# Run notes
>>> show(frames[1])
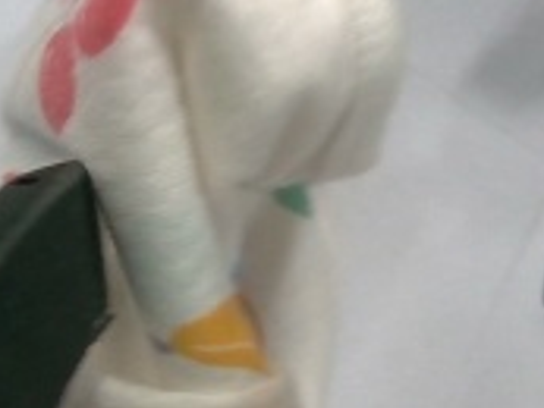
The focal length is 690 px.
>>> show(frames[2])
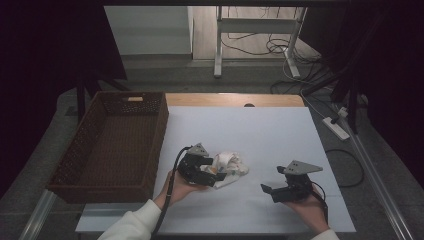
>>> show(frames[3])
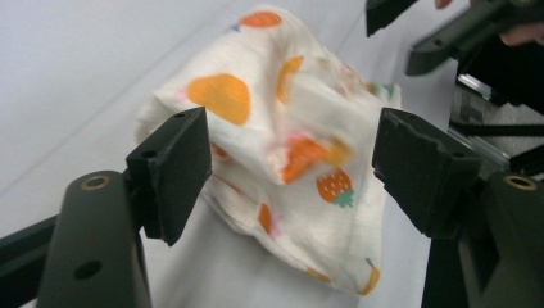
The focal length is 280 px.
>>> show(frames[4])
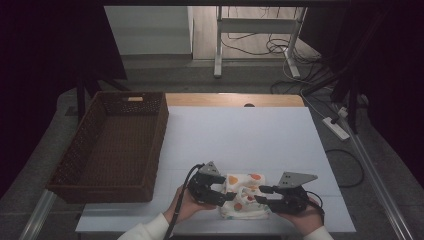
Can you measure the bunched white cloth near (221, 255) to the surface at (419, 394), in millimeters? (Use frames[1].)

97 mm

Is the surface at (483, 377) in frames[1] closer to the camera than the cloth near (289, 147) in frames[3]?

no

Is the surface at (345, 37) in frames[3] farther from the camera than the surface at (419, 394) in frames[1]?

yes

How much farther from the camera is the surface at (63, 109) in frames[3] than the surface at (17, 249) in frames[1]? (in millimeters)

60 mm

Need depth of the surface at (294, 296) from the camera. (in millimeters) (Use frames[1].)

173 mm

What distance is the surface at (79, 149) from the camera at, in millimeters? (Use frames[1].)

111 mm

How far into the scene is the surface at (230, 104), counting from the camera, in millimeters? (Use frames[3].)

122 mm

